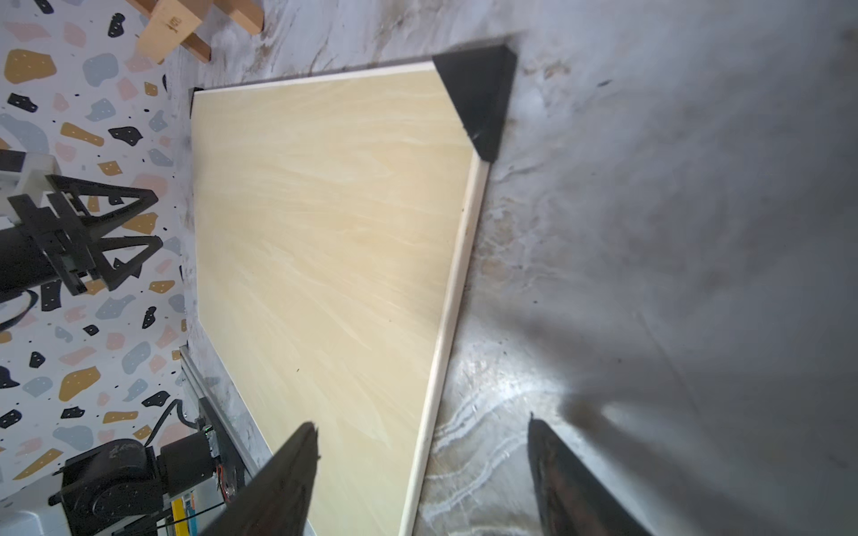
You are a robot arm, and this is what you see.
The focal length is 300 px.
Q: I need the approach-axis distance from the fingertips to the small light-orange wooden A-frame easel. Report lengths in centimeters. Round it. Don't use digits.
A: Twenty-one centimetres.
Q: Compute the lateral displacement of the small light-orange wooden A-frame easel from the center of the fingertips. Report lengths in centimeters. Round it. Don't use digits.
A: Left: nineteen centimetres.
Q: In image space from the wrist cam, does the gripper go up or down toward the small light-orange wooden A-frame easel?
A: Up.
